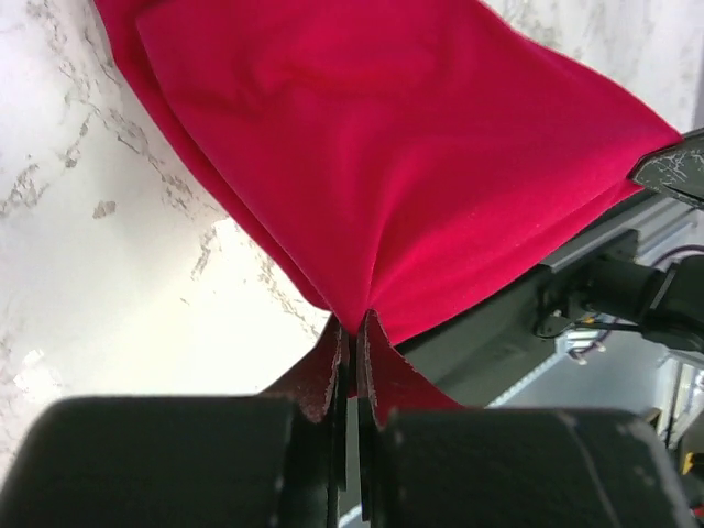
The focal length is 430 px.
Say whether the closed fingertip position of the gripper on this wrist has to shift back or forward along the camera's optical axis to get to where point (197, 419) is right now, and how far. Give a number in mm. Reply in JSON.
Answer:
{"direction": "back", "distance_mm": 115}

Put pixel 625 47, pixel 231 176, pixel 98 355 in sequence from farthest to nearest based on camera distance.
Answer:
pixel 625 47 > pixel 98 355 > pixel 231 176

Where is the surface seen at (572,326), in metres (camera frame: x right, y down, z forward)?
(0.243, 0.068, 0.485)

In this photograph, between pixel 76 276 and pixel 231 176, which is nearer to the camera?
pixel 231 176

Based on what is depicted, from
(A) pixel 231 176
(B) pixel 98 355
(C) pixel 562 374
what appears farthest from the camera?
(C) pixel 562 374

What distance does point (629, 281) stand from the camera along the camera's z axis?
0.439 metres

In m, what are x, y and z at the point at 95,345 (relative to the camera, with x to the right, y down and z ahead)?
(-0.133, 0.041, 0.216)

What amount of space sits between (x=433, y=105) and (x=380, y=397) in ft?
0.487

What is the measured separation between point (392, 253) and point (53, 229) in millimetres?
158

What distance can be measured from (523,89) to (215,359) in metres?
0.218

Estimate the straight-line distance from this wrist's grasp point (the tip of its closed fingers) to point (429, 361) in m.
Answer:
0.237

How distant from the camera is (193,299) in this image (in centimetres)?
23.9

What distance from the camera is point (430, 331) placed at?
0.362 m

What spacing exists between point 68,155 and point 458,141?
6.68 inches

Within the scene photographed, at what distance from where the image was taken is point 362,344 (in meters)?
0.108

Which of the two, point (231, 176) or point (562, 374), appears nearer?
point (231, 176)

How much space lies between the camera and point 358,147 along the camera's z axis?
0.542ft

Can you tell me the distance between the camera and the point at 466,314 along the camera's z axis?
385mm

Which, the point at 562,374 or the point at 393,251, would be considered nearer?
the point at 393,251

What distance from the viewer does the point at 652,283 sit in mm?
427

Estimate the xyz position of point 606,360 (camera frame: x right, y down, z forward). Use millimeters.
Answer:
(347, 132, 597)

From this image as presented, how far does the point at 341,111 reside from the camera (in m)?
0.176

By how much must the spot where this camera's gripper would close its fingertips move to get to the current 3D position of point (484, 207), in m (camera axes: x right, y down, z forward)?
(0.047, -0.040, 0.005)

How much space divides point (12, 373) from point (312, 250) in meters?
0.167

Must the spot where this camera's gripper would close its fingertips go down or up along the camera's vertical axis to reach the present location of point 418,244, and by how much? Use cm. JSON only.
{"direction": "up", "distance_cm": 2.6}

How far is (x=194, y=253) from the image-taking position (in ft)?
0.764

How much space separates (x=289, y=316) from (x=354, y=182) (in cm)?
14.5
